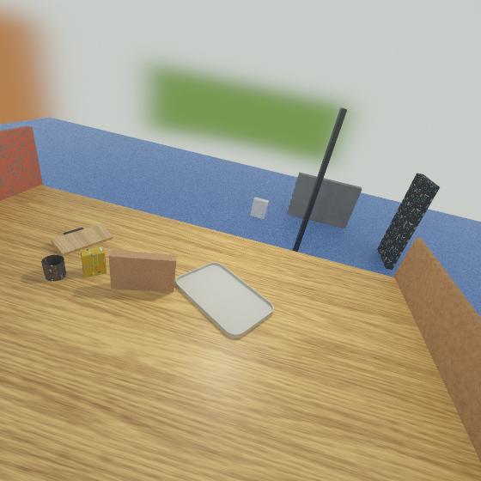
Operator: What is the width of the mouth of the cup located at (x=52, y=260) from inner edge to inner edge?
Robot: 0.053 metres
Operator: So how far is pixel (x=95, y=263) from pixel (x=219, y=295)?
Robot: 0.383 metres
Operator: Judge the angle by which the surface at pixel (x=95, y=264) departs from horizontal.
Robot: 90°
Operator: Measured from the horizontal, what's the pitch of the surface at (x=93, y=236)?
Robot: 17°
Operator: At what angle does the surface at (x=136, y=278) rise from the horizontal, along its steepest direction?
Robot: 90°
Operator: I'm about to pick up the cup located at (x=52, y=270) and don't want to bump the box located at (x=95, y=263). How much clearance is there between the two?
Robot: 0.043 metres
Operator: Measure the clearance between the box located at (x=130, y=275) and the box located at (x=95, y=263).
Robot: 0.048 metres
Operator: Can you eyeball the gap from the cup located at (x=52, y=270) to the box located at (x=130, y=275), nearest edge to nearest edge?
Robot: 0.137 metres
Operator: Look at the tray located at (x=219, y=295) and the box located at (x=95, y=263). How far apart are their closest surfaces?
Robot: 0.214 metres
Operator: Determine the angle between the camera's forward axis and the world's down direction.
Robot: 59°
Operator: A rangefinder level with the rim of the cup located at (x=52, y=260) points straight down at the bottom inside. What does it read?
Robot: 0.053 metres
